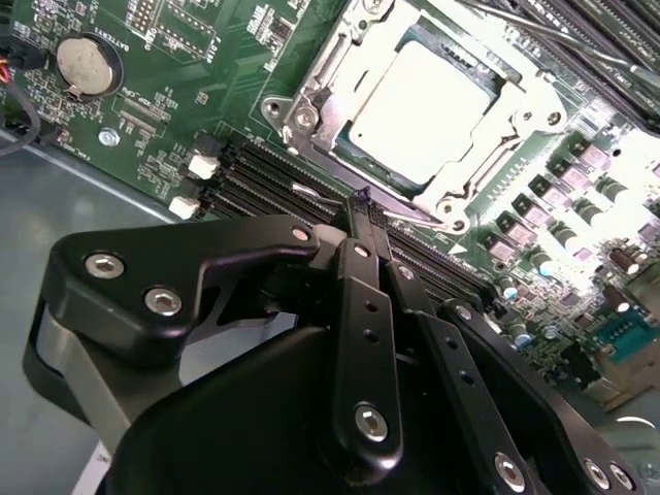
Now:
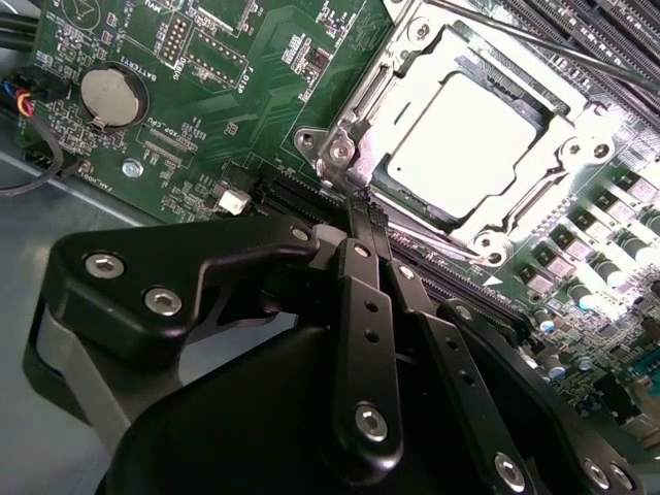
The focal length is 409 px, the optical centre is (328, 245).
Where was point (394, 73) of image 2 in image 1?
[352, 42]
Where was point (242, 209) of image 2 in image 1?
[212, 175]
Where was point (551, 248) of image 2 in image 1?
[511, 215]
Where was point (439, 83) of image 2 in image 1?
[395, 50]
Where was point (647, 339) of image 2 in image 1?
[609, 308]
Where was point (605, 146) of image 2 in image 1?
[558, 114]
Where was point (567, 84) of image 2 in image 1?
[518, 52]
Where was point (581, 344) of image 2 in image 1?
[546, 313]
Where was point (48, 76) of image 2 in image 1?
[26, 46]
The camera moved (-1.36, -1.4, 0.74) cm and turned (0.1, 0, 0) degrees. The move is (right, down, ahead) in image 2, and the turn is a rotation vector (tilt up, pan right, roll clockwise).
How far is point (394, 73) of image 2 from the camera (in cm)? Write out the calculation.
In image 1: (352, 42)
Lens distortion: small
Corrected for the turn = (352, 42) rotated by (-0.1, 0, 0) degrees = (352, 43)
Disparity in x = 352 - 394 = -42 px
Pixels from centre = 352 - 328 = 24 px
Depth = (focal length * move right - pixels from centre * move ahead) / disparity = (409 * (-1.36) - 24 * 0.74) / (-42) = (-556.24 - 17.76) / (-42) = -574 / (-42) = 13.7 cm
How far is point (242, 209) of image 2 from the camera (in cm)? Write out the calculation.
In image 1: (212, 175)
Lens distortion: small
Corrected for the turn = (212, 175) rotated by (-0.1, 0, 0) degrees = (212, 176)
Disparity in y = 176 - 209 = -33 px
Pixels from centre = 176 - 245 = -69 px
Depth = (focal length * move down - pixels from centre * move ahead) / disparity = (409 * (-1.4) - (-69) * 0.74) / (-33) = (-572.6 - (-51.06)) / (-33) = -521.54 / (-33) = 15.8 cm
